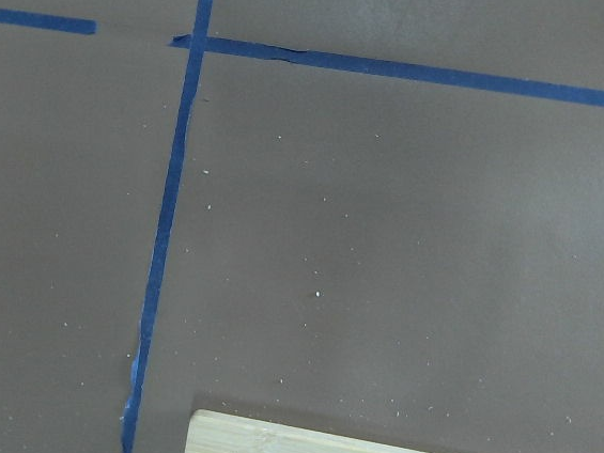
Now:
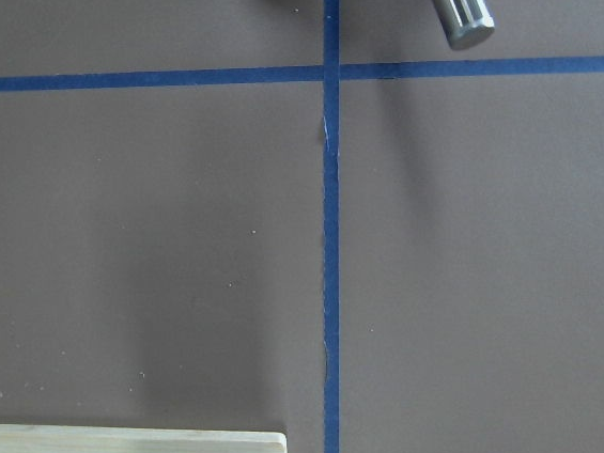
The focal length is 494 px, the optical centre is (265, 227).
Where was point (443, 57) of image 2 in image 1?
out of view
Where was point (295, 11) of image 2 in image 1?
out of view
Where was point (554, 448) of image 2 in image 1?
out of view
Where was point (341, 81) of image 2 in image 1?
out of view
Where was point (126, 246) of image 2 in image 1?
[574, 277]
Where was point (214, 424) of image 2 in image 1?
out of view
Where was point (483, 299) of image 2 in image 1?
out of view
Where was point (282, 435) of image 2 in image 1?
out of view
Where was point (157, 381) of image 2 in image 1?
[584, 429]
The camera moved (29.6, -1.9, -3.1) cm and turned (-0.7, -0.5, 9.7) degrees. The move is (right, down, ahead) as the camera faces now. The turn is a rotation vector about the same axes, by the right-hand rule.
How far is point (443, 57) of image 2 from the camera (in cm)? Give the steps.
Match in image 1: out of view, so can't triangulate
Depth by eye ~ 31.9 cm
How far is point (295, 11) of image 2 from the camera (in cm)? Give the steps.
Match in image 1: out of view, so can't triangulate
Depth by eye ~ 32.8 cm
